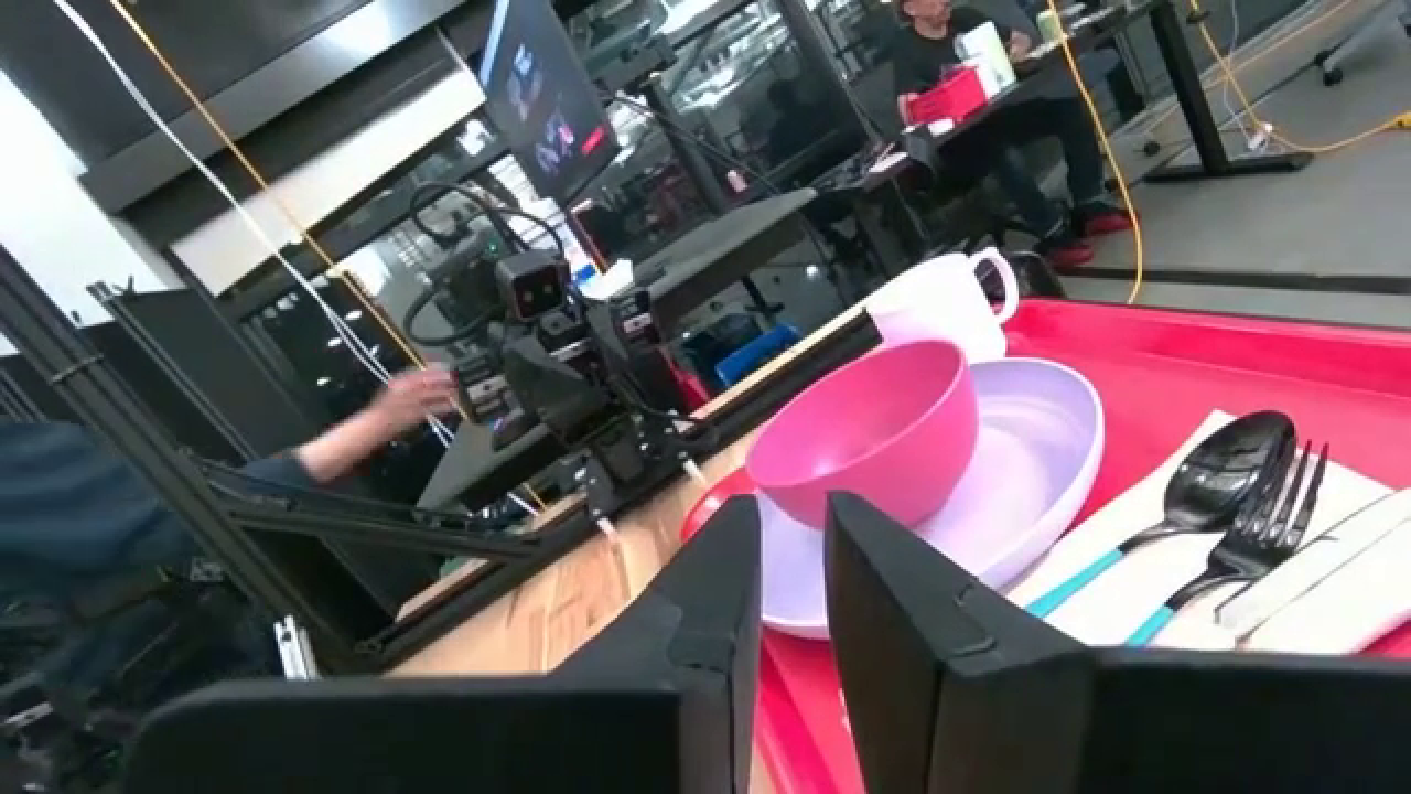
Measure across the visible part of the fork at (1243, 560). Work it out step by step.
Actual size ≈ 2.1 cm
Edges: (1221, 540), (1260, 575)
Apparent size = √((1260 - 1221)² + (575 - 540)²) = 52 px
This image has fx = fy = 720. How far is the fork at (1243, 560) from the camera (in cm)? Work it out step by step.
Depth = focal length × actual size / apparent size = 720 × 2.1 / 52 = 29.1 cm
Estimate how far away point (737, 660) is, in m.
0.063
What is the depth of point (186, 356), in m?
2.652
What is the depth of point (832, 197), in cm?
261.9
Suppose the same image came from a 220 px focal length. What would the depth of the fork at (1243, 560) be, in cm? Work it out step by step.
Depth = focal length × actual size / apparent size = 220 × 2.1 / 52 = 8.9 cm
